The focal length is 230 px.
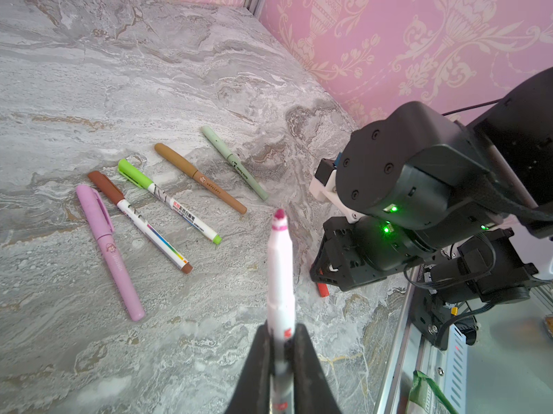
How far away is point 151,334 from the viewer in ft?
0.70

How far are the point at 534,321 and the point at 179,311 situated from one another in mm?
762

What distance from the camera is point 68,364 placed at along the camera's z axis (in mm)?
185

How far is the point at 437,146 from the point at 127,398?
27.2 cm

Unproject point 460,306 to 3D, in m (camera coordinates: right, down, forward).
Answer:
(0.325, 0.164, 0.402)

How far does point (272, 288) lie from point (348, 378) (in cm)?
26.8

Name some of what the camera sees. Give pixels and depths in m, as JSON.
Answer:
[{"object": "white pen", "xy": [280, 272], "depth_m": 0.078}, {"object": "table", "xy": [224, 304], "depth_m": 0.254}]

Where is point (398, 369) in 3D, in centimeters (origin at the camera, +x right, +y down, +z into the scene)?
(16.3, 20.3, 30.9)

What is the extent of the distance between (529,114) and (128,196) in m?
0.34

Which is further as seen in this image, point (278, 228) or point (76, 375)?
point (76, 375)

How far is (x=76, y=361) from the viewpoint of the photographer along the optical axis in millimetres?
187

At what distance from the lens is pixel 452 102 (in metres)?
0.53

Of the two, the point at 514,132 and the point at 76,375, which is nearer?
the point at 514,132

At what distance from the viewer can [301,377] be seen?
68 mm

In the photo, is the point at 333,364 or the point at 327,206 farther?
the point at 327,206

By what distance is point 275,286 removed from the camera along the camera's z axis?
3.10 inches

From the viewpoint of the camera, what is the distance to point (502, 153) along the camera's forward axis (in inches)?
5.93

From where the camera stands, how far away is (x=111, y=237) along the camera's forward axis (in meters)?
0.23
